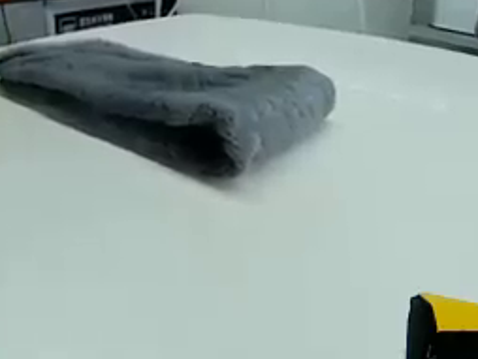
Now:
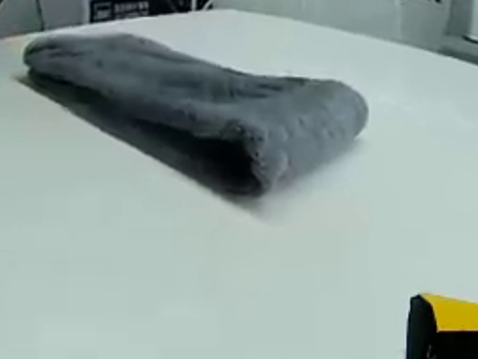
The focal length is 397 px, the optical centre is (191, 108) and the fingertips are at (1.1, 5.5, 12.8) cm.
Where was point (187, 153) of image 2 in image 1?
[160, 141]
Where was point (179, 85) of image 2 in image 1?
[149, 79]
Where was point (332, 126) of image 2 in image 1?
[301, 106]
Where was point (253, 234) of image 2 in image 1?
[232, 217]
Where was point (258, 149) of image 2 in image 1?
[230, 129]
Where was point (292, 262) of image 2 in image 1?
[273, 236]
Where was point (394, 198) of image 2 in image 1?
[370, 172]
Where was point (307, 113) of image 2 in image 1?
[276, 94]
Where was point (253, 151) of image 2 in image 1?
[224, 131]
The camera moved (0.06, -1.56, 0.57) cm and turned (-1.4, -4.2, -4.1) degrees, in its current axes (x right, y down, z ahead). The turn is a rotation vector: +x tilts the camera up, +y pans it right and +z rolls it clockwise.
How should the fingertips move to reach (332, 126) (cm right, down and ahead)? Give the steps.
Match in image 1: (301, 106)
Lens distortion: small
Without the rotation = (301, 106) rotated by (1.4, 4.2, 4.1) degrees = (333, 105)
Parallax in y = 105 - 126 = -21 px
Pixels from centre = 105 - 108 = -3 px
Depth = (focal length * move down - pixels from centre * move ahead) / parallax = (397 * (-1.56) - (-3) * 0.57) / (-21) = (-619.32 - (-1.71)) / (-21) = -617.61 / (-21) = 29.4 cm
Right of the camera: about 10.9 cm
Down from the camera: about 1.4 cm
Offset = (right, down, depth) - fingertips = (10.9, 1.4, 29.4) - (1.1, 5.5, 12.8) = (9.8, -4.1, 16.6) cm
Between the fingers? no
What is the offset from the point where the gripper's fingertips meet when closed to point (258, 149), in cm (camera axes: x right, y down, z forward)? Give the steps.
Match in image 1: (230, 129)
Lens distortion: small
Without the rotation = (230, 129) rotated by (1.4, 4.2, 4.1) degrees = (258, 123)
Parallax in y = 123 - 149 = -26 px
Pixels from centre = 123 - 108 = 15 px
Depth = (focal length * move down - pixels from centre * move ahead) / parallax = (397 * (-1.56) - 15 * 0.57) / (-26) = (-619.32 - 8.55) / (-26) = -627.87 / (-26) = 24.1 cm
Right of the camera = (x - centre x) * depth / focal length = (258 - 191) * 24.1 / 397 = 4.1 cm
Down from the camera = (y - centre y) * depth / focal length = (149 - 108) * 24.1 / 397 = 2.5 cm
Offset = (right, down, depth) - fingertips = (4.1, 2.5, 24.1) - (1.1, 5.5, 12.8) = (3.0, -3.0, 11.3) cm
Between the fingers? no
